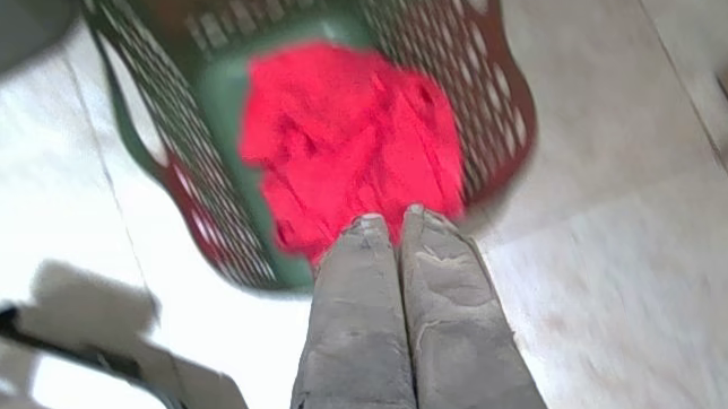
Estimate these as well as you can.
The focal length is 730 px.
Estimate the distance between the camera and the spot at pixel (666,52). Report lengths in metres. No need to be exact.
0.88

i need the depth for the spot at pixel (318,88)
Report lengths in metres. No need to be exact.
0.81

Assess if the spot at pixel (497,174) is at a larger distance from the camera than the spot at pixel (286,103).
no

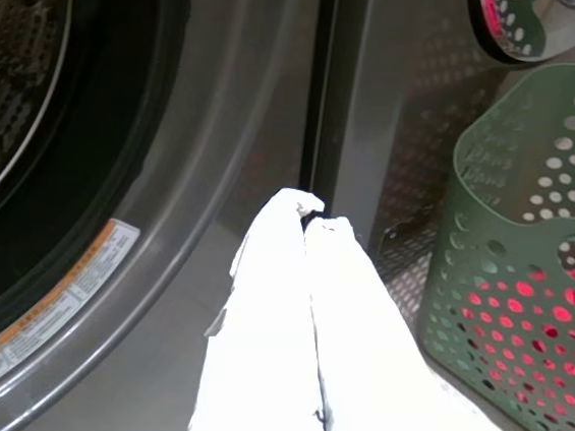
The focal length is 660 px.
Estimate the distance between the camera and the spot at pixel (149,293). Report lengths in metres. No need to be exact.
0.51

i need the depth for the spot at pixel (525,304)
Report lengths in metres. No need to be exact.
0.64

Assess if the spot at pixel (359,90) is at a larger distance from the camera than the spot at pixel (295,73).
yes

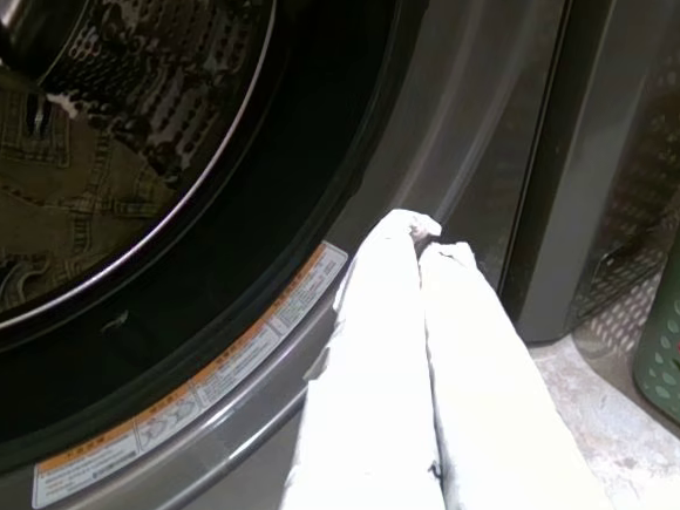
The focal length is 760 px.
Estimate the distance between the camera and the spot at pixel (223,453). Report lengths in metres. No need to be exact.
0.48

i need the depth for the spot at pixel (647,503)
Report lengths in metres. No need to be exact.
0.75

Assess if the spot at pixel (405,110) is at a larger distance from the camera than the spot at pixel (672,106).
no

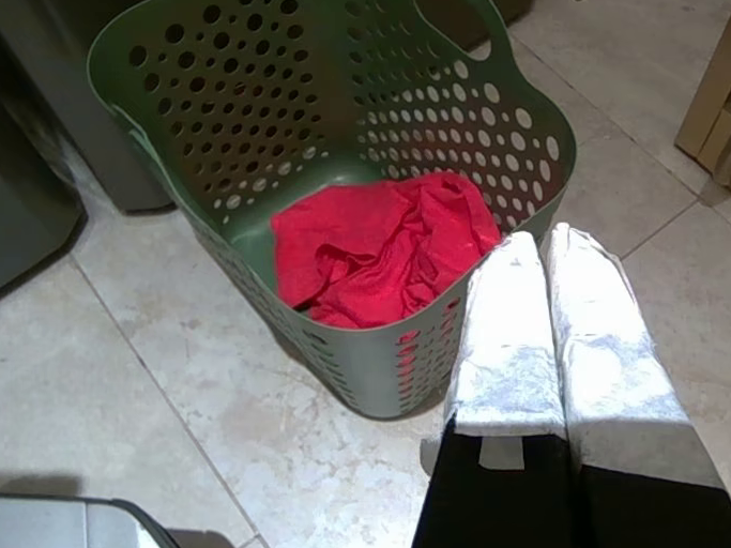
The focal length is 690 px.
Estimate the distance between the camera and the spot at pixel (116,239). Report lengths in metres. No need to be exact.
0.87

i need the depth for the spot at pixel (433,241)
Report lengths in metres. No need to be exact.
0.71

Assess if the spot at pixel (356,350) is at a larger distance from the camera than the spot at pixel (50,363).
no

